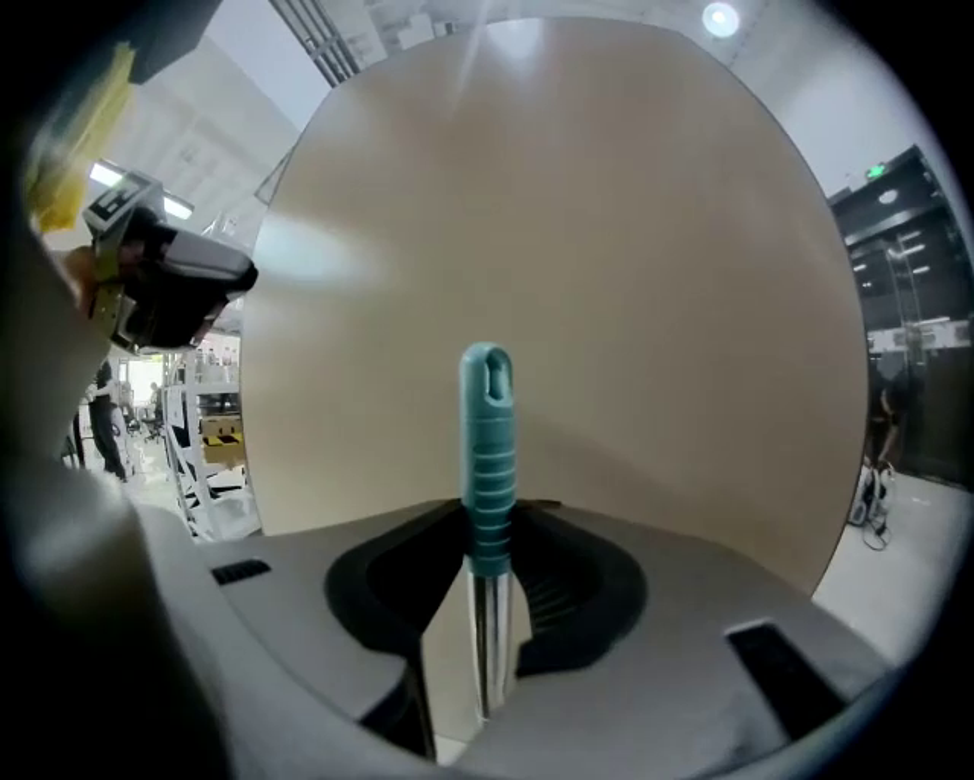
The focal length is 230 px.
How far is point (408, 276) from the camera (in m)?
0.185
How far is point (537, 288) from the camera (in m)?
0.166
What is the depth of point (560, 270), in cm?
16.3
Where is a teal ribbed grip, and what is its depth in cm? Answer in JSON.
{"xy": [478, 486], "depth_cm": 9.0}
